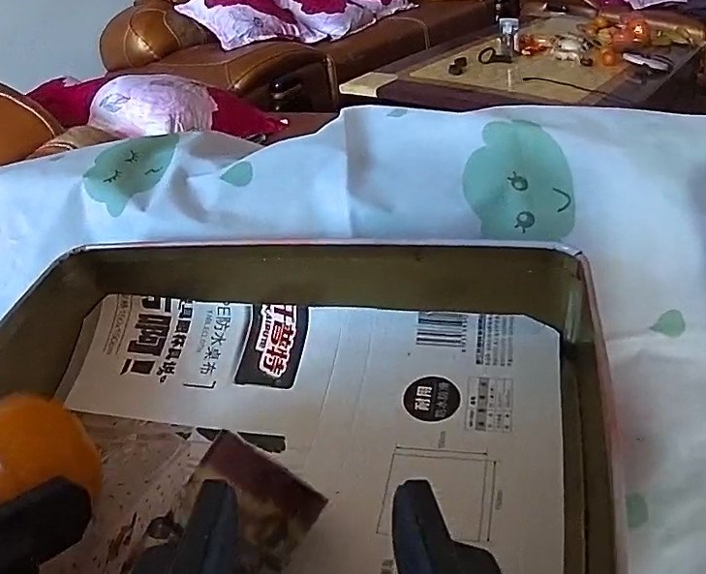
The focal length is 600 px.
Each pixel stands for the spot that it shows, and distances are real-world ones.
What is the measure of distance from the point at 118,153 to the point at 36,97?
5.070 ft

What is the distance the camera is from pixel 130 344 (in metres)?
0.234

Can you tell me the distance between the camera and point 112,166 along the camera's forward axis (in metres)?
0.263

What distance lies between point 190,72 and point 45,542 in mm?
2118

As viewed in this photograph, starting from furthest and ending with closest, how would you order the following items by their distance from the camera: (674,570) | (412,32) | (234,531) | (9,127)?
1. (412,32)
2. (9,127)
3. (674,570)
4. (234,531)

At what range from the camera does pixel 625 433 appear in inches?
6.89

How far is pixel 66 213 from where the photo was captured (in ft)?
0.836

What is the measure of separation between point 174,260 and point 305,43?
2.295 meters

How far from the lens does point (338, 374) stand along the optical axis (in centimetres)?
21.2

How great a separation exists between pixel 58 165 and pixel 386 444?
0.213 metres

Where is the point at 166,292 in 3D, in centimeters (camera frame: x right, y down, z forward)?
(-7.7, 0.2, 23.7)

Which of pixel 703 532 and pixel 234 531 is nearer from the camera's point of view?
pixel 234 531

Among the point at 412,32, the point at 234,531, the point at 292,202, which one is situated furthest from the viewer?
the point at 412,32

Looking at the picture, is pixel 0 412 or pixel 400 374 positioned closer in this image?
pixel 0 412

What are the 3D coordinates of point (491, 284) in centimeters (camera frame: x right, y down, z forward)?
(4.8, -0.1, 20.3)

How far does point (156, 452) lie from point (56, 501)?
2.90 inches

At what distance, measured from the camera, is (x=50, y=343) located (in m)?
0.218

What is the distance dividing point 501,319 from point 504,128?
0.079 m

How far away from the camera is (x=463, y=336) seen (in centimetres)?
21.4

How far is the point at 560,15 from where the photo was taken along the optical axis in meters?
2.391

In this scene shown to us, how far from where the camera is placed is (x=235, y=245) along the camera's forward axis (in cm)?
21.1

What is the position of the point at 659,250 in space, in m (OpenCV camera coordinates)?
(0.117, -0.016, 0.205)

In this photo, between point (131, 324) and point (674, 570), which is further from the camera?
point (131, 324)
